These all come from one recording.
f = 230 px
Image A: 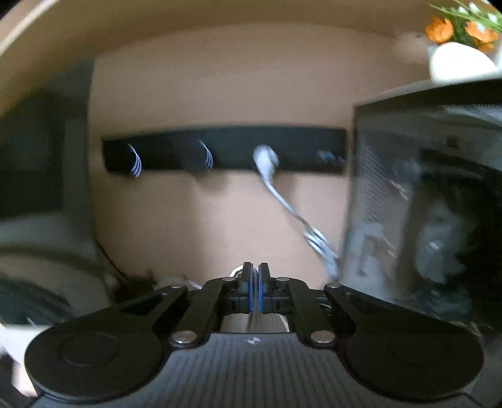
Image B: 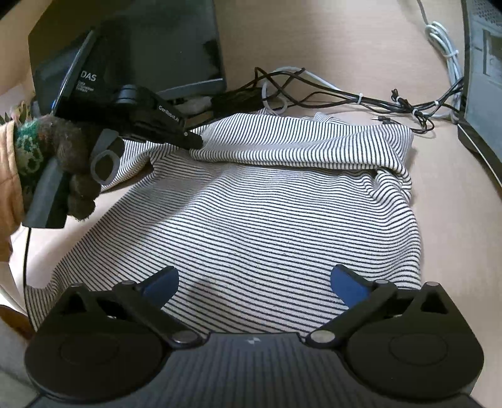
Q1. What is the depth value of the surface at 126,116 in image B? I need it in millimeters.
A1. Looks like 159 mm.

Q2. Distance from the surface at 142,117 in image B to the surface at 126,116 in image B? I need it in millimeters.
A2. ~15 mm

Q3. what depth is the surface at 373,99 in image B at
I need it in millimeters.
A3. That's 325 mm.

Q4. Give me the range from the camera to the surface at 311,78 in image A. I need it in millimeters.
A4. The camera is 292 mm from the surface at 311,78 in image A.

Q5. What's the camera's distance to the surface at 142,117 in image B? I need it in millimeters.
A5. The surface at 142,117 in image B sits about 170 mm away.

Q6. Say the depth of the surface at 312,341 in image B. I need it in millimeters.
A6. Its depth is about 54 mm.

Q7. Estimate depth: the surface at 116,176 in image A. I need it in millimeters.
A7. About 390 mm.

